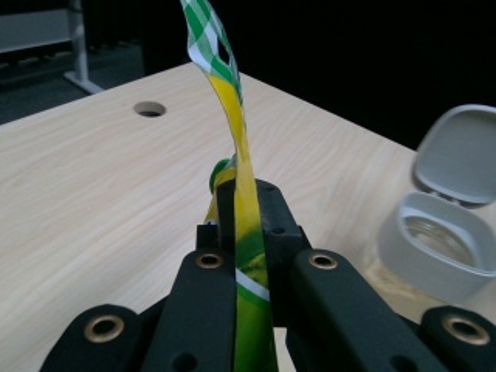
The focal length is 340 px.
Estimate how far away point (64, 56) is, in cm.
218.9
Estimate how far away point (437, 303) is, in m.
0.25
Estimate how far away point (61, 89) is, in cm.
188.6
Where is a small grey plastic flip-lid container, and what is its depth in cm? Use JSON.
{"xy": [481, 149], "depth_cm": 26.3}
